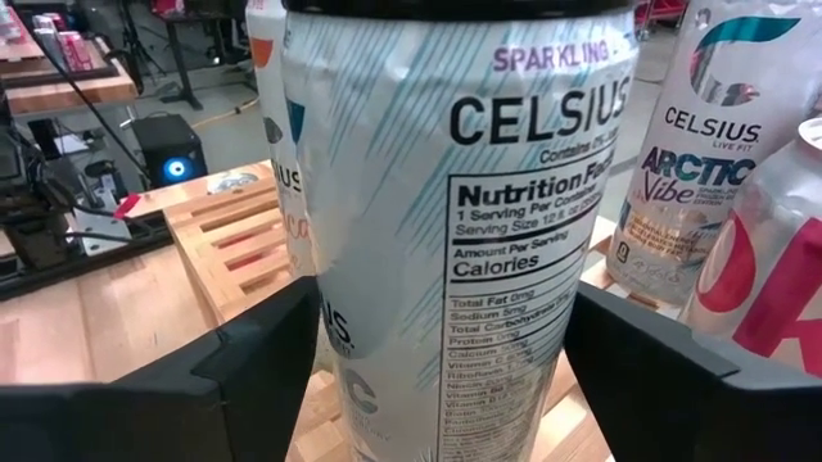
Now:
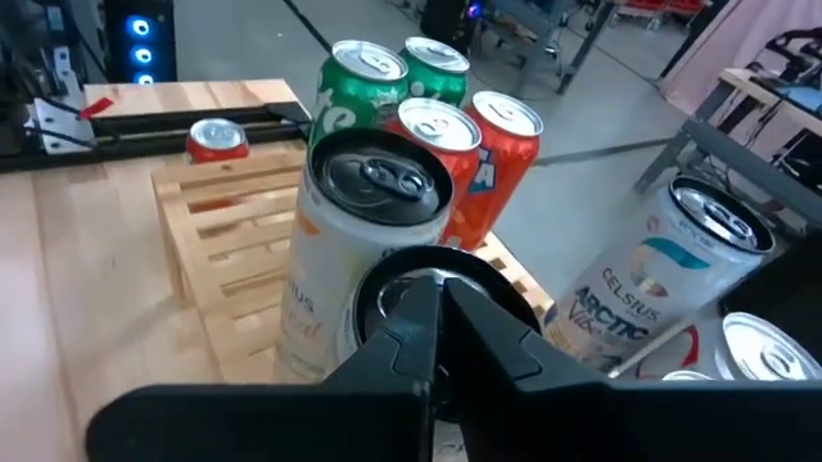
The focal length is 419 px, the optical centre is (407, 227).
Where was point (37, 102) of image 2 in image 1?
[76, 213]
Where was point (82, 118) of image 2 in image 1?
[117, 220]
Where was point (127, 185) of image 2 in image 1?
[164, 270]
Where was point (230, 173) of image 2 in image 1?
[241, 195]
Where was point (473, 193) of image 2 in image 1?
hidden
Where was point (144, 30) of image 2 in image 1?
[180, 170]
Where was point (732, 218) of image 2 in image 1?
out of view
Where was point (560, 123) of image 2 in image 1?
hidden
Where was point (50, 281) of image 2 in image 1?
[95, 369]
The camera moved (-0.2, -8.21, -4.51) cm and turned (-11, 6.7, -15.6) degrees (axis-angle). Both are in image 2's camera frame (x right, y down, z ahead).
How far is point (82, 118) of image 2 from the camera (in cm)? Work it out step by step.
Match in image 1: (117, 220)
Lens distortion: small
With the camera's turn undone = (117, 220) rotated by (11, -6.7, 15.6) degrees = (50, 37)
Disparity in y = 37 - 118 = -81 px
Pixels from centre = 37 - 227 = -190 px
Depth = (focal length · move down - pixels from centre · move ahead) / disparity = (419 · (-8.21) - (-190) · (-4.51)) / (-81) = (-3439.99 - 856.9) / (-81) = -4296.89 / (-81) = 53.0 cm
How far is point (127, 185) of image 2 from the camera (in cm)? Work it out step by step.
Match in image 1: (164, 270)
Lens distortion: small
With the camera's turn undone = (164, 270) rotated by (11, -6.7, 15.6) degrees = (98, 110)
Disparity in y = 110 - 185 = -75 px
Pixels from centre = 110 - 227 = -117 px
Depth = (focal length · move down - pixels from centre · move ahead) / disparity = (419 · (-8.21) - (-117) · (-4.51)) / (-75) = (-3439.99 - 527.67) / (-75) = -3967.66 / (-75) = 52.9 cm
